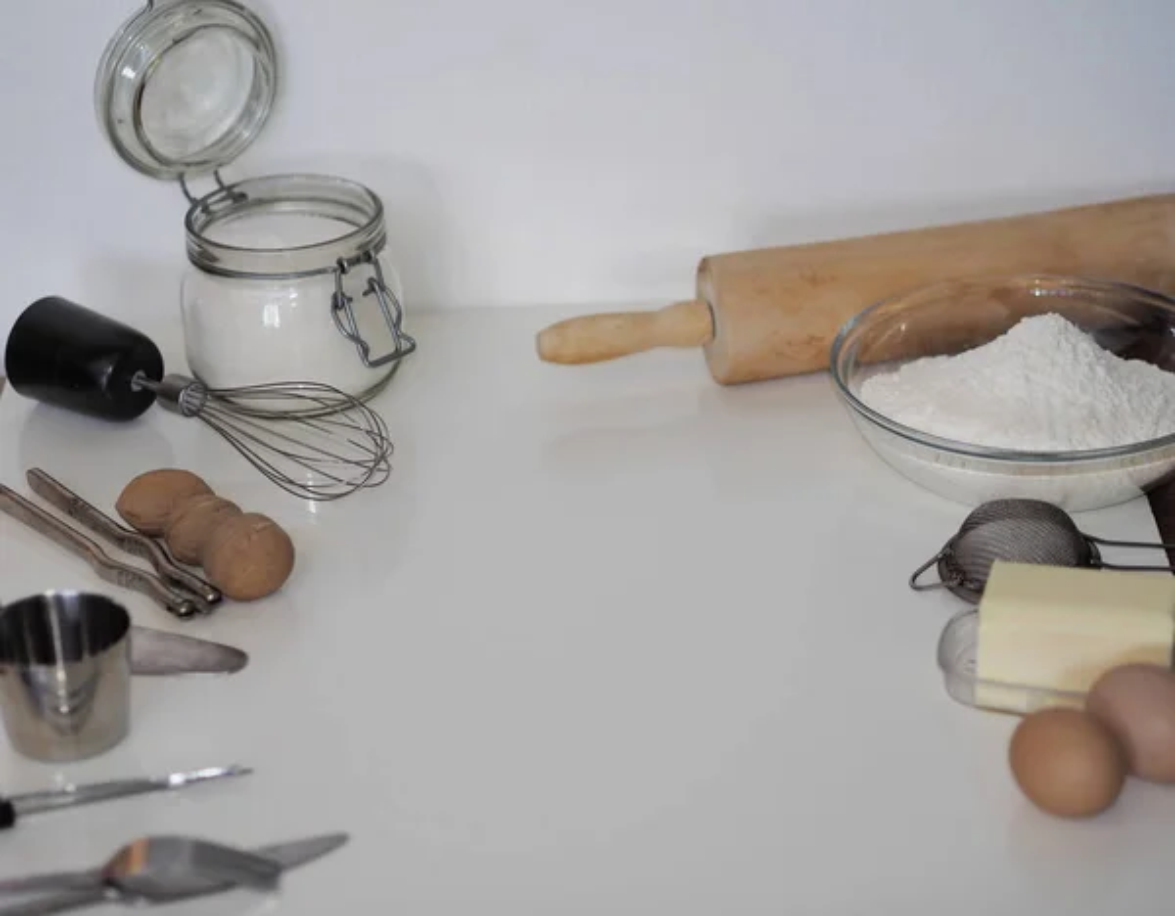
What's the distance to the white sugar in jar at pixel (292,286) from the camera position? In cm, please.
approximately 118.5 centimeters
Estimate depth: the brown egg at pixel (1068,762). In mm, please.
approximately 942 millimeters
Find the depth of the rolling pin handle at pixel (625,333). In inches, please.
approximately 48.8 inches
